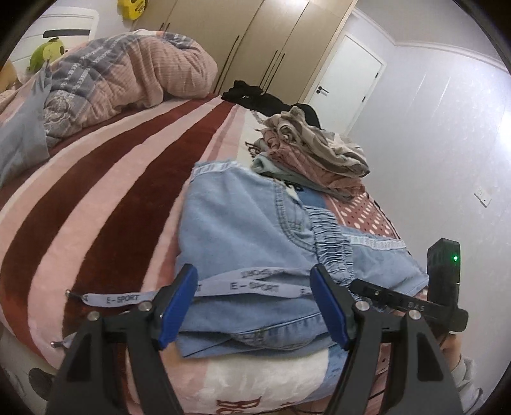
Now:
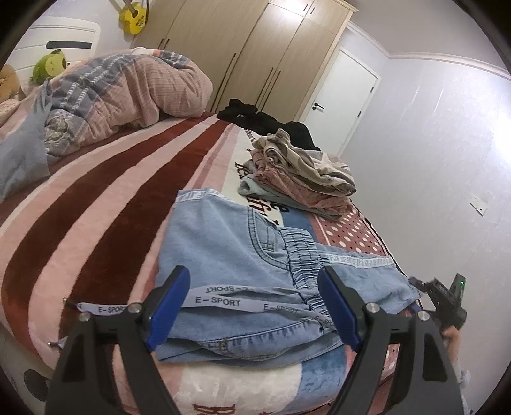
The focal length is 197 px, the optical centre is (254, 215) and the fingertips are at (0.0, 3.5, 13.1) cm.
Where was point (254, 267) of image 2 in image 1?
[287, 248]
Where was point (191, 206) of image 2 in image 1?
[213, 179]
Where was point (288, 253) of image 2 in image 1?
[315, 235]
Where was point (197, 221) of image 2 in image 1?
[222, 195]
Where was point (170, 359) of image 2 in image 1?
[196, 355]
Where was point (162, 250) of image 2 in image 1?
[180, 229]
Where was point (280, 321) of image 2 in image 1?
[314, 307]
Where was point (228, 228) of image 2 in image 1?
[255, 204]
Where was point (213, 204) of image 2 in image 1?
[237, 177]
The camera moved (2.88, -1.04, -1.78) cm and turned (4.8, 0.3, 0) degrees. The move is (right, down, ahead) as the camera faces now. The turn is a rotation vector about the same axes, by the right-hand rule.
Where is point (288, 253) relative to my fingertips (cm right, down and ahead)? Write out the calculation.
Match in image 1: (315, 235)
Lens distortion: small
Corrected for the turn = (315, 235) rotated by (-4.8, -0.3, 0) degrees = (315, 252)
Shift in x = 315 − 288 = 27 px
Pixels from centre = 315 − 254 = 61 px
Depth = (focal length × move right − pixels from centre × move ahead) / shift = (197 × 2.88 − 61 × (-1.78)) / 27 = (567.36 − (-108.58)) / 27 = 675.94 / 27 = 25.0 cm
Right of the camera ≈ 4.5 cm
Down from the camera ≈ 5.0 cm
From the fingertips = (right, down, depth) − fingertips = (4.5, 5.0, 25.0) − (0.0, 3.5, 13.1) = (4.5, 1.5, 11.9) cm
Would the fingertips close on that exact spot? no
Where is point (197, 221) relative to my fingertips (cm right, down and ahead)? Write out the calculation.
Match in image 1: (222, 195)
Lens distortion: too large to triangulate
Depth ≈ 24.3 cm
Right of the camera ≈ -7.2 cm
Down from the camera ≈ 0.7 cm
From the fingertips = (right, down, depth) − fingertips = (-7.2, 0.7, 24.3) − (0.0, 3.5, 13.1) = (-7.2, -2.8, 11.2) cm
Would the fingertips close on that exact spot? no
